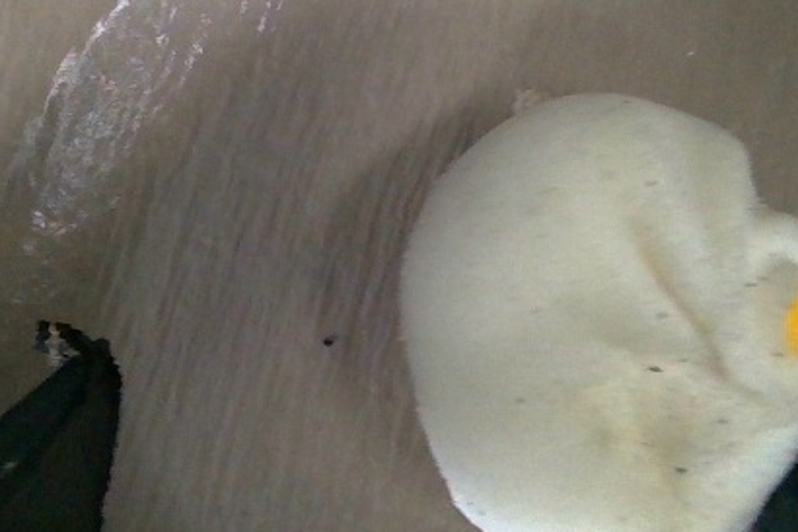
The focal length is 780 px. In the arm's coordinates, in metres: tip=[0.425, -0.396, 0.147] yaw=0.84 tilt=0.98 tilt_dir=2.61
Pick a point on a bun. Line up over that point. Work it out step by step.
Bun: pixel (614, 336)
Spot straight below the gripper: (405, 364)
Offset right in the picture ≈ 0.025 m
Offset up in the picture ≈ -0.003 m
Picture right, in the arm's axes = (cos(yaw), sin(yaw)) = (cos(0.84), sin(0.84)) = (0.667, 0.745)
Picture up, in the arm's axes = (-sin(yaw), cos(yaw)) = (-0.745, 0.667)
Move = offset right * picture right + offset up * picture up = 0.025 * (0.667, 0.745) + (-0.003) * (-0.745, 0.667) = (0.019, 0.017) m
Goal = tip + move = (0.425, -0.396) + (0.019, 0.017) = (0.444, -0.379) m
Distance to move = sqrt(0.019^2 + 0.017^2) = 0.025 m
Lined up already (within 0.02 m)? 0.025 >= 0.02, so no
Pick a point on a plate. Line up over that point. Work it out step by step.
Plate: pixel (201, 112)
Spot straight below the gripper: (405, 364)
Offset right in the picture ≈ -0.041 m
Offset up in the picture ≈ 0.053 m
Picture right, in the arm's axes = (cos(yaw), sin(yaw)) = (cos(0.84), sin(0.84)) = (0.667, 0.745)
Picture up, in the arm's axes = (-sin(yaw), cos(yaw)) = (-0.745, 0.667)
Move = offset right * picture right + offset up * picture up = -0.041 * (0.667, 0.745) + 0.053 * (-0.745, 0.667) = (-0.067, 0.005) m
Goal = tip + move = (0.425, -0.396) + (-0.067, 0.005) = (0.358, -0.391) m
Distance to move = sqrt((-0.067)^2 + 0.005^2) = 0.067 m
Lined up already (within 0.02 m)? 0.067 >= 0.02, so no
